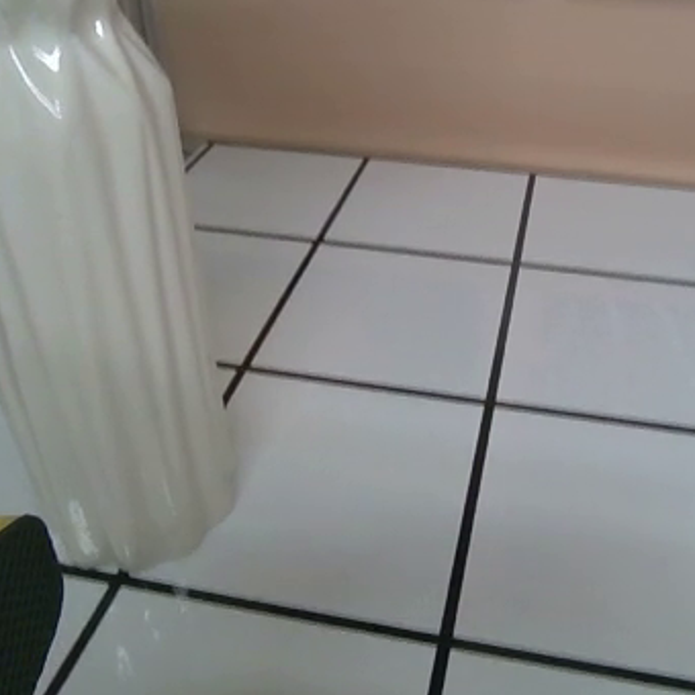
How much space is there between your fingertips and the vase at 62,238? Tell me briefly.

The gap from the gripper tips to the vase at 62,238 is around 129 mm.

